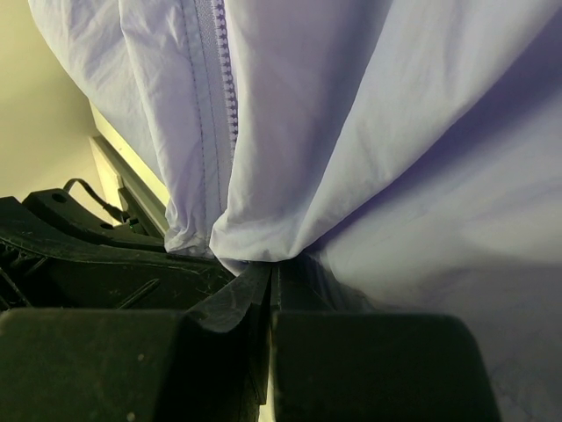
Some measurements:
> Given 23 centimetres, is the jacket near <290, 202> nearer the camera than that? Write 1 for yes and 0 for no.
1
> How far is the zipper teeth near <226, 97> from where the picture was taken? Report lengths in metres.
0.14 metres
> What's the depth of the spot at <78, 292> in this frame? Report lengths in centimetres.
16 centimetres
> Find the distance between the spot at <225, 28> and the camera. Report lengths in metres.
0.13 metres
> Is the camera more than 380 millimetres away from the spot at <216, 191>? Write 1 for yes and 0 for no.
0
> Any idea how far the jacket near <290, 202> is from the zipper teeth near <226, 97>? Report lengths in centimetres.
6 centimetres
